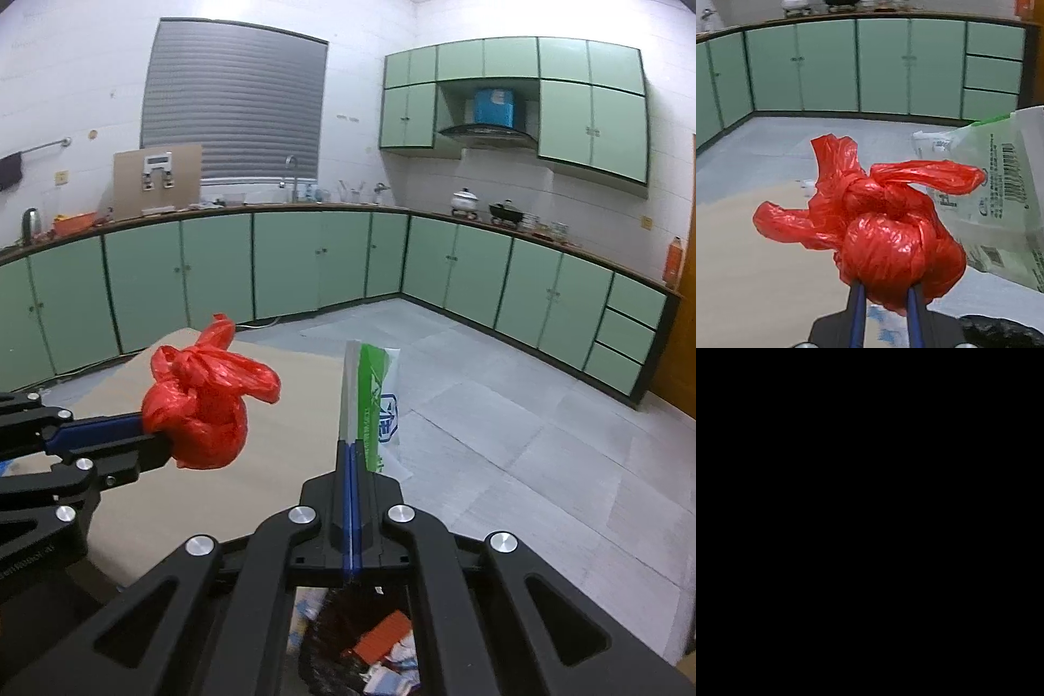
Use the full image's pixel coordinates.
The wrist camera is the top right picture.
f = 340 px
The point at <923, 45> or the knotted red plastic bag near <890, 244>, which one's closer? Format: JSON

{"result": "knotted red plastic bag near <890, 244>"}

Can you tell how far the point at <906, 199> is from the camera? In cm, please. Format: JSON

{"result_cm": 13.3}

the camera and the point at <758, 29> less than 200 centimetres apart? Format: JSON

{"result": false}

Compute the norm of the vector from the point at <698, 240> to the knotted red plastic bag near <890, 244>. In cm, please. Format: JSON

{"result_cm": 51.6}

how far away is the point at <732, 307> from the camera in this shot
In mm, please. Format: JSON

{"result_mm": 395}

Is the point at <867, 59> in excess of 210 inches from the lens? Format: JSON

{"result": false}

